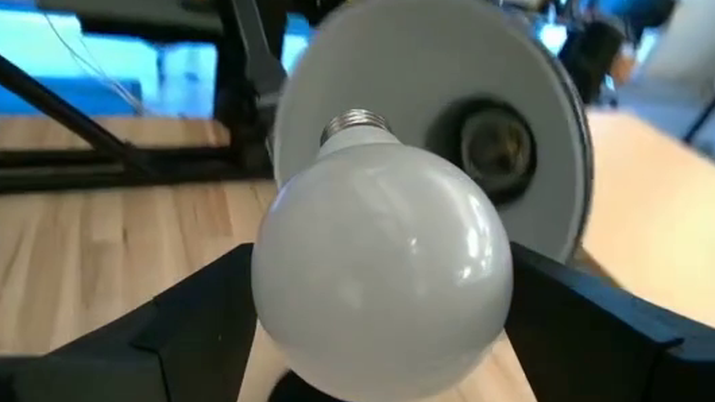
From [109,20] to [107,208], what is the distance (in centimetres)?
42.9

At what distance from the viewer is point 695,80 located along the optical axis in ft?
12.85

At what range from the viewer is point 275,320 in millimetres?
87

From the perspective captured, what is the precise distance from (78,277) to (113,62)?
2.50 m

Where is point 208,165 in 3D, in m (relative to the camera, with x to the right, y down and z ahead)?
(-0.215, -0.052, 0.617)

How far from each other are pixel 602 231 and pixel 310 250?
847 millimetres

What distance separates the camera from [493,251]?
3.46 inches

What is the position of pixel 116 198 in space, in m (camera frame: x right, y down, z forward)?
(-0.314, -0.003, 0.553)

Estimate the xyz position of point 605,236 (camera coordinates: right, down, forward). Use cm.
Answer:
(43.8, 6.3, 79.1)

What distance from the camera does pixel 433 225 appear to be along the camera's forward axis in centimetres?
8.4

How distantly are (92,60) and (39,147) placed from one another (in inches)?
89.28

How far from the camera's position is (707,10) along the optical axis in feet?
11.95

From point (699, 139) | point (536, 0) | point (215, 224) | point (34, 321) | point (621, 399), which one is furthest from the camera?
point (699, 139)

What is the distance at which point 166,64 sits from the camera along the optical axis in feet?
8.99

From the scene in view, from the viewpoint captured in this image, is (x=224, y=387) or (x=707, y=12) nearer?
(x=224, y=387)

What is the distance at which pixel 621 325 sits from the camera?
2.60 inches

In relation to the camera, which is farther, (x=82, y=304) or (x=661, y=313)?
(x=82, y=304)

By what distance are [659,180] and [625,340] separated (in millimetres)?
1178

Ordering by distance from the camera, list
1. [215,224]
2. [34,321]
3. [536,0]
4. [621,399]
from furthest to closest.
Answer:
[536,0] > [215,224] > [34,321] > [621,399]

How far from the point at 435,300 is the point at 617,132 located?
138.0 cm

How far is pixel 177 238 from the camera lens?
0.53 m

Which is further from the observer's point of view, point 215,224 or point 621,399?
point 215,224

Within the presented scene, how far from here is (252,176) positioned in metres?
0.64
